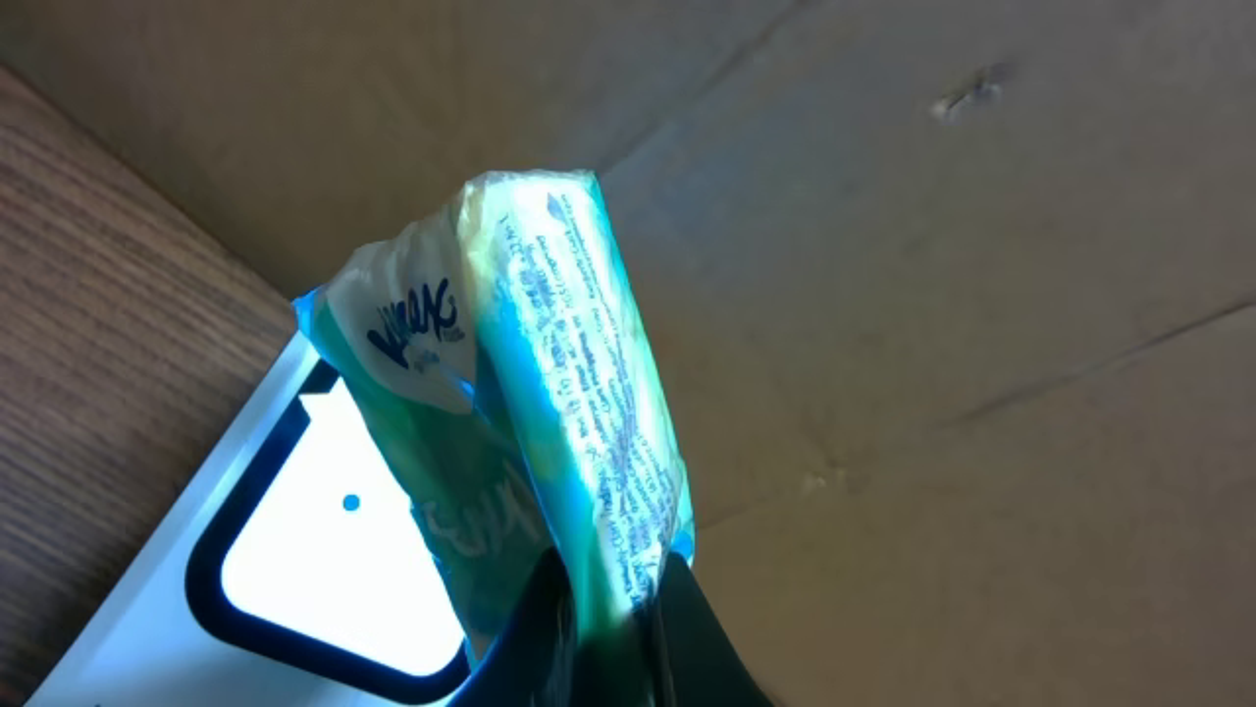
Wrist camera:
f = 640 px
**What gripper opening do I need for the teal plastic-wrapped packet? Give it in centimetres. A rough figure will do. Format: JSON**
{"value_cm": 4}

